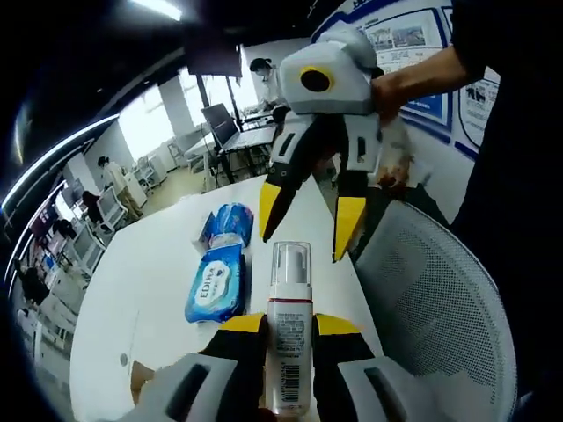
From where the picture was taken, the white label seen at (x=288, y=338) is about ninety-two millimetres away.
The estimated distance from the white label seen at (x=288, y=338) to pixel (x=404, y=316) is two hundred forty-one millimetres.
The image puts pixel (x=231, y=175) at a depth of one thousand thirteen millimetres.
